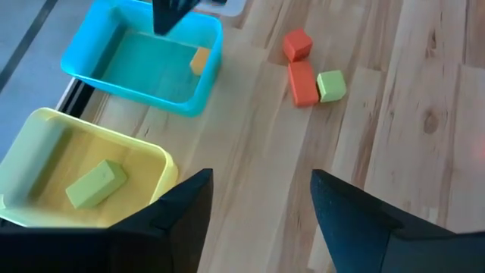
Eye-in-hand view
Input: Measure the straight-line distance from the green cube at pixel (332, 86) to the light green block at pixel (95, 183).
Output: Approximately 0.319 metres
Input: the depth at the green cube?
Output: Approximately 0.313 metres
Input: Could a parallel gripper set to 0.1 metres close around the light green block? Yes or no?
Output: Yes
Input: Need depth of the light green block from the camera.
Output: Approximately 0.298 metres
